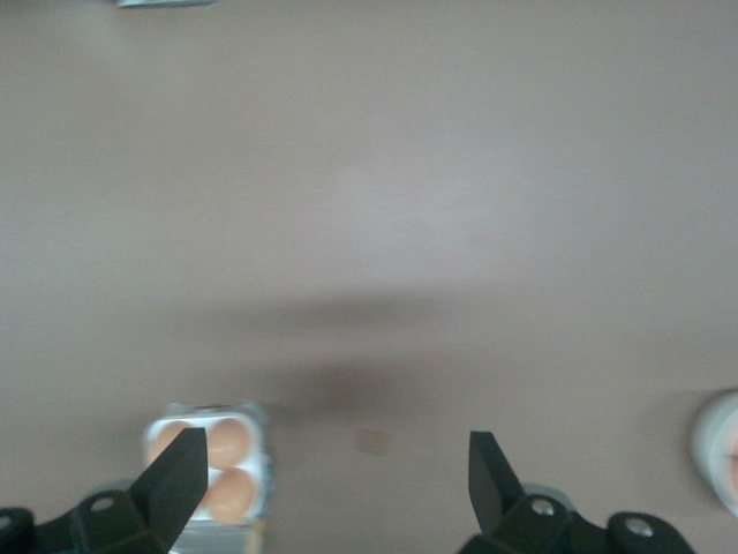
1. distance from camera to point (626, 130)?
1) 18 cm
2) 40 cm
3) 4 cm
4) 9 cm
2) 40 cm
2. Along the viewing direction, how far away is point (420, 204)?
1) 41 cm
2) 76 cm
1) 41 cm
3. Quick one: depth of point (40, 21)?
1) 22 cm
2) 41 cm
2) 41 cm
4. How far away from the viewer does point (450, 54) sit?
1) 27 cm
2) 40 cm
2) 40 cm
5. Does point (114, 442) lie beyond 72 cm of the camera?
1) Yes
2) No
2) No
